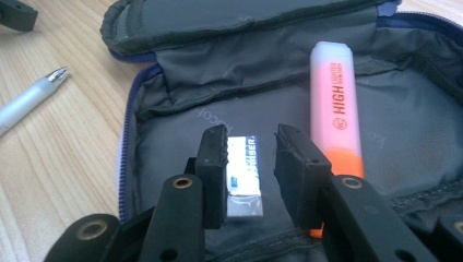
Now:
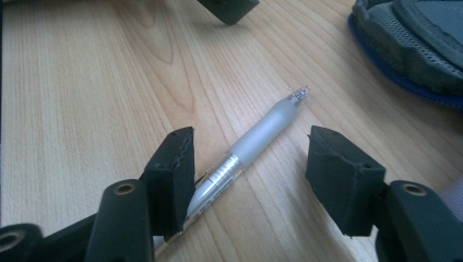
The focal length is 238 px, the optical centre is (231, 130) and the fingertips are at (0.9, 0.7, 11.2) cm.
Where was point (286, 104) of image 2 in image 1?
[46, 82]
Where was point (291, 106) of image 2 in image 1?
[48, 83]
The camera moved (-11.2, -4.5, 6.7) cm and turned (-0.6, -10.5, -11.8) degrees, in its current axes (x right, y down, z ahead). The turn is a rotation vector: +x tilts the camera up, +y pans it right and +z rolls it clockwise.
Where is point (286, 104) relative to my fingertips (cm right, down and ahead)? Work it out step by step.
Same point in image 1: (46, 82)
Lens distortion: small
With the camera's turn undone = (46, 82) rotated by (0.6, 10.5, 11.8) degrees = (119, 56)
Parallax in x = 119 − 286 = -167 px
Pixels from centre = 119 − 231 = -112 px
Depth = (focal length × move right − pixels from centre × move ahead) ÷ parallax = (238 × (-11.2) − (-112) × 6.7) ÷ (-167) = (-2665.6 − (-750.4)) ÷ (-167) = -1915.2 ÷ (-167) = 11.5 cm
Right of the camera = (x − centre x) × depth ÷ focal length = (286 − 231) × 11.5 ÷ 238 = 2.7 cm
Down from the camera = (y − centre y) × depth ÷ focal length = (104 − 130) × 11.5 ÷ 238 = -1.3 cm
From the fingertips = (right, down, depth) − fingertips = (2.7, -1.3, 11.5) − (0.9, 0.7, 11.2) = (1.8, -2.0, 0.3) cm
Between the fingers? maybe
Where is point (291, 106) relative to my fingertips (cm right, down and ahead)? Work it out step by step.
Same point in image 1: (48, 83)
Lens distortion: small
With the camera's turn undone = (48, 83) rotated by (0.6, 10.5, 11.8) degrees = (121, 57)
Parallax in x = 121 − 291 = -170 px
Pixels from centre = 121 − 231 = -110 px
Depth = (focal length × move right − pixels from centre × move ahead) ÷ parallax = (238 × (-11.2) − (-110) × 6.7) ÷ (-170) = (-2665.6 − (-737)) ÷ (-170) = -1928.6 ÷ (-170) = 11.3 cm
Right of the camera = (x − centre x) × depth ÷ focal length = (291 − 231) × 11.3 ÷ 238 = 2.8 cm
Down from the camera = (y − centre y) × depth ÷ focal length = (106 − 130) × 11.3 ÷ 238 = -1.1 cm
From the fingertips = (right, down, depth) − fingertips = (2.8, -1.1, 11.3) − (0.9, 0.7, 11.2) = (1.9, -1.8, 0.1) cm
Between the fingers? maybe
